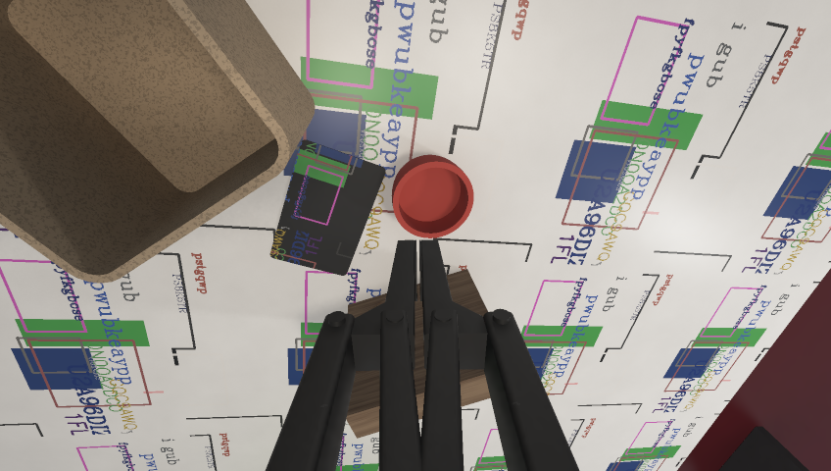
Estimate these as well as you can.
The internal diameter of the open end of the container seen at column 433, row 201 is 44 millimetres.
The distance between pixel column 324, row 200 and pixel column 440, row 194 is 75 millimetres.
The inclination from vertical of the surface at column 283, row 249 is 90 degrees.
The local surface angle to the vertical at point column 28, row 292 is 90 degrees.
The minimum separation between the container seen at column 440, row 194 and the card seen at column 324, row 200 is 7 millimetres.
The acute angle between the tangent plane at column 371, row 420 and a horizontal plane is 0 degrees.
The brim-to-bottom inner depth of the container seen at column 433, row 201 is 16 millimetres.
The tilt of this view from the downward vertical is 29 degrees.
